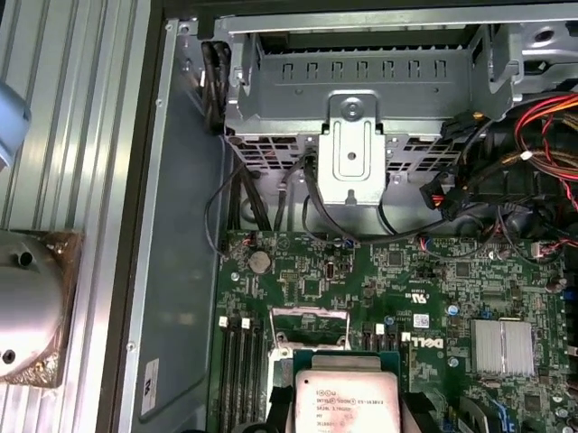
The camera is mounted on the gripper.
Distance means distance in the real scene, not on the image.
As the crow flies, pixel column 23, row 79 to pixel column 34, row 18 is 4 cm.
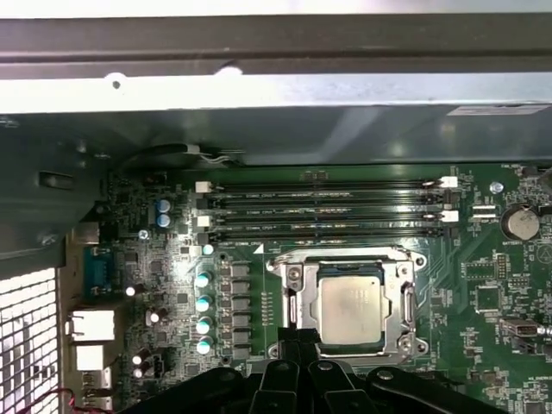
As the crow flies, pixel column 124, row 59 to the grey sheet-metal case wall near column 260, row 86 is 3 cm.
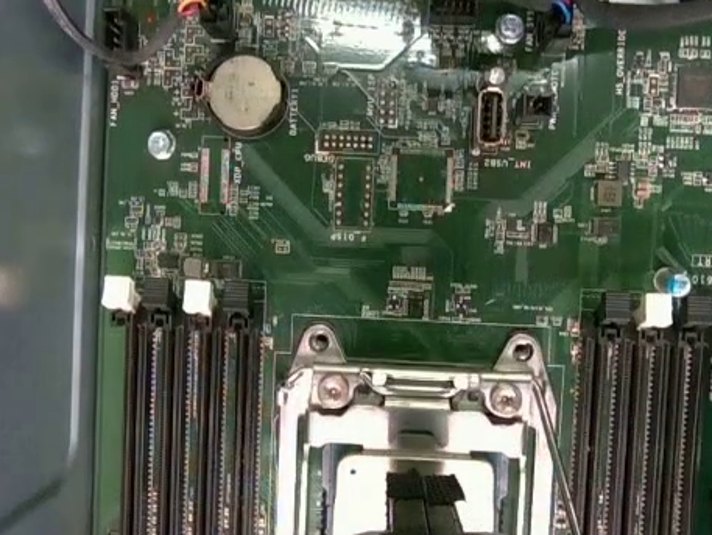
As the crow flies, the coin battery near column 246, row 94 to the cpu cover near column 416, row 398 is 9 cm.
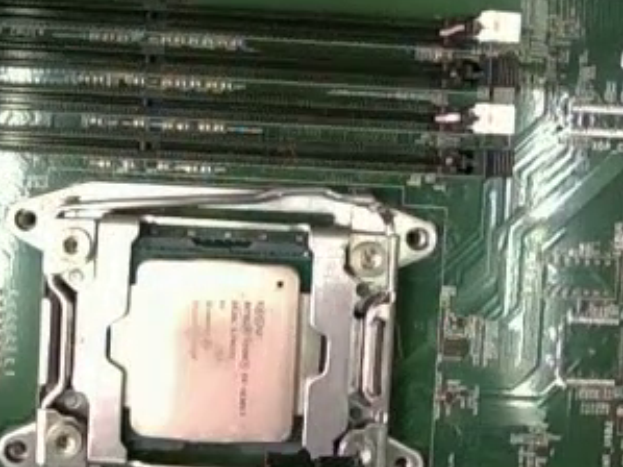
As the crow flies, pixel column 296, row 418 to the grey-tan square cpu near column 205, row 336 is 3 cm.
